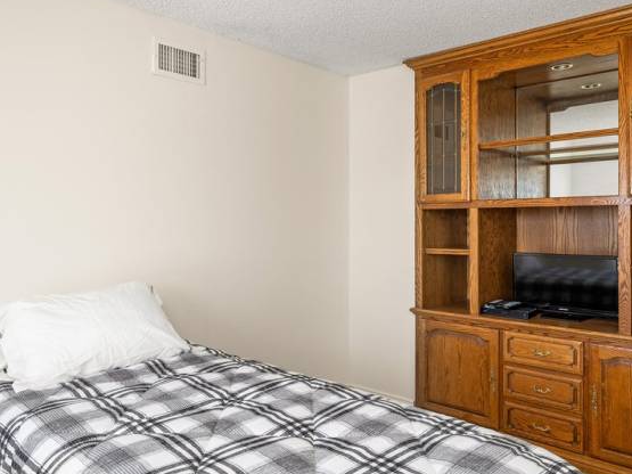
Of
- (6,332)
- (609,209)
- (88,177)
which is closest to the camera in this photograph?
(6,332)

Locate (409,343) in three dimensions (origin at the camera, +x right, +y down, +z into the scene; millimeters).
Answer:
(661, 753, 3910)

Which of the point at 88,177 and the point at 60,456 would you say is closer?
the point at 60,456

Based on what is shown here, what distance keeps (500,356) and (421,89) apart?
1.82 metres

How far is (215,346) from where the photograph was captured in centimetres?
329

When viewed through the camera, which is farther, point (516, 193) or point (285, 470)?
point (516, 193)

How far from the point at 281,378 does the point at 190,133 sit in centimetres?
161

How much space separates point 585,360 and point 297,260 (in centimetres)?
186

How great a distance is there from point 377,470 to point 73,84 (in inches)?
87.7

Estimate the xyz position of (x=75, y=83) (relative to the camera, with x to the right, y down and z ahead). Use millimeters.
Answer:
(-1171, -747, 2625)

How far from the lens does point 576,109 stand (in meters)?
3.28

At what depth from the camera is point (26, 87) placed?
2457mm

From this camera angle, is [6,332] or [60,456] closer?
[60,456]

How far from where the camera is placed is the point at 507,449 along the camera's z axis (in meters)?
1.56

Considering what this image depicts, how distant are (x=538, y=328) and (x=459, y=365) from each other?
59 cm

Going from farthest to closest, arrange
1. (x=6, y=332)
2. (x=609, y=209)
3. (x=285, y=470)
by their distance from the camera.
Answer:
(x=609, y=209) > (x=6, y=332) > (x=285, y=470)

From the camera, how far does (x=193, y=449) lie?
1.55 m

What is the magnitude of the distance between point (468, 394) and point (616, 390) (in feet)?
2.81

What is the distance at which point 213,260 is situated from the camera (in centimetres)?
327

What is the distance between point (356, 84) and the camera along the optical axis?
4156 millimetres

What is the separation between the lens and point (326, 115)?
13.1ft

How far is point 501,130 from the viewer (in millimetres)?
3574

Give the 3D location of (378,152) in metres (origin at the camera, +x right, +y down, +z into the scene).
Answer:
(0.46, -0.63, 4.05)
